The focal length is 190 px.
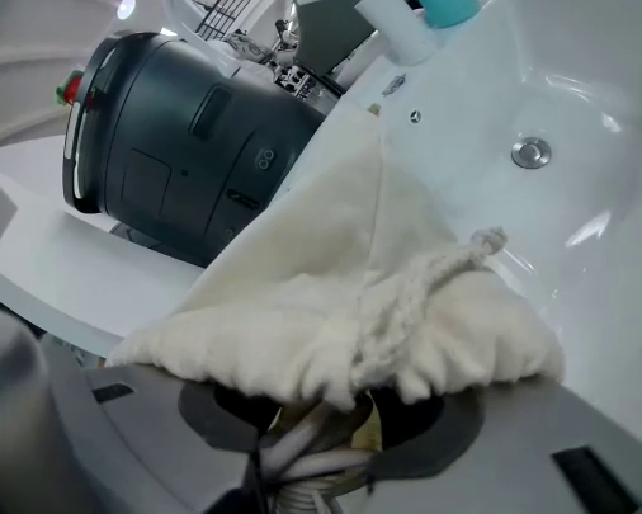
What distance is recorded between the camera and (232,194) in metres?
0.451

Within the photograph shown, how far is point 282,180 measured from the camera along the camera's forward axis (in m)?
0.461

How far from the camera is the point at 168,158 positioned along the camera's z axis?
35.0 cm

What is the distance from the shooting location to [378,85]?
224mm

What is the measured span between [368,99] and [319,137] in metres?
0.109

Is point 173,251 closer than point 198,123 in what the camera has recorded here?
No

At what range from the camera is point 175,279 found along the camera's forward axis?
1.399ft

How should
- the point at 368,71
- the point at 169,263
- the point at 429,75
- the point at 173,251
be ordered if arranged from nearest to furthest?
the point at 429,75 < the point at 368,71 < the point at 169,263 < the point at 173,251

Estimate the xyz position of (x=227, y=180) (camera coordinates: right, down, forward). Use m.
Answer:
(-0.232, -0.184, 0.426)

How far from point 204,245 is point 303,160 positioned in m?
0.423

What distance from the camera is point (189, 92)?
28.5cm

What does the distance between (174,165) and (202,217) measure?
0.499 ft

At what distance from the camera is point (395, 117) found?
20.4cm

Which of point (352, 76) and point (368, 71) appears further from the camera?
point (352, 76)

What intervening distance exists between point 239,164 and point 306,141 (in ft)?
0.575

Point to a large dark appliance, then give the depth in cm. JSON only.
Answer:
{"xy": [183, 147], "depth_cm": 34.9}

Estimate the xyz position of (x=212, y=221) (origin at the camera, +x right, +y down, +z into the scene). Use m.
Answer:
(-0.297, -0.093, 0.482)

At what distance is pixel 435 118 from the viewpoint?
16.3 centimetres
